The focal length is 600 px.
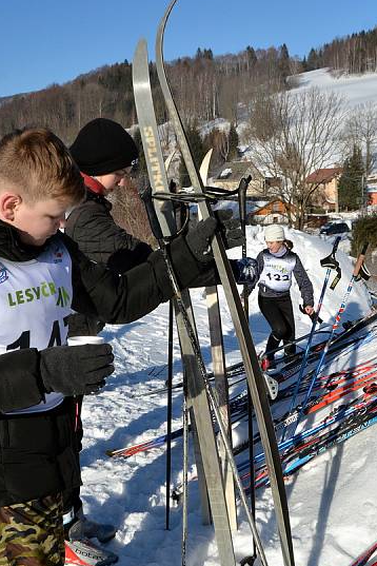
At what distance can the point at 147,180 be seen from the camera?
2890 millimetres

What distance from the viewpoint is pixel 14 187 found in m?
1.79

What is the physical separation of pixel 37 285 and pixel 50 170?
1.21ft

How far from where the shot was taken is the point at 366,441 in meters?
3.94

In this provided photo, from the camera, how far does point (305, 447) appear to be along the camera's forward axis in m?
4.06

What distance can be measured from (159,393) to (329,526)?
3304 millimetres

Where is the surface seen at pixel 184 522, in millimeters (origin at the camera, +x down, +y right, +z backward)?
(1147, -17, -2788)

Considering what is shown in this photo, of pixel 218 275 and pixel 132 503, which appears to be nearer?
pixel 218 275

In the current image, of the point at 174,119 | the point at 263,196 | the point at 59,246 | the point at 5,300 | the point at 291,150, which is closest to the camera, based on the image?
the point at 5,300

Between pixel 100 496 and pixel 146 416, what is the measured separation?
67.8 inches

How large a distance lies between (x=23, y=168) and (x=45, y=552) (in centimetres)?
123

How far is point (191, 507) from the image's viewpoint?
3.70m

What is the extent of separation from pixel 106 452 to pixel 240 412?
129 cm

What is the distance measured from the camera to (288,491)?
3.78 meters

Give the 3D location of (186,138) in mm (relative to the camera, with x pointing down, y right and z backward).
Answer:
(-605, -8, -2595)

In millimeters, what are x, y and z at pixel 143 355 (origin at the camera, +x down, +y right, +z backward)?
(1029, -634, -8406)

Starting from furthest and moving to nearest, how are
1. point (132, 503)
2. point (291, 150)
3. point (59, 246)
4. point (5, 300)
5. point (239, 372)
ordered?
point (291, 150) > point (239, 372) > point (132, 503) > point (59, 246) > point (5, 300)

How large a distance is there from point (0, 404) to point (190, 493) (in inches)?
99.5

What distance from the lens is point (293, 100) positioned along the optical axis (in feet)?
186

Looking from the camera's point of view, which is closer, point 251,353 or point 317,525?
point 251,353

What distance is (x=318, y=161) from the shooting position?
42.5m

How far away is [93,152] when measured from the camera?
320cm

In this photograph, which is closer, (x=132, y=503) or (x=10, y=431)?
(x=10, y=431)
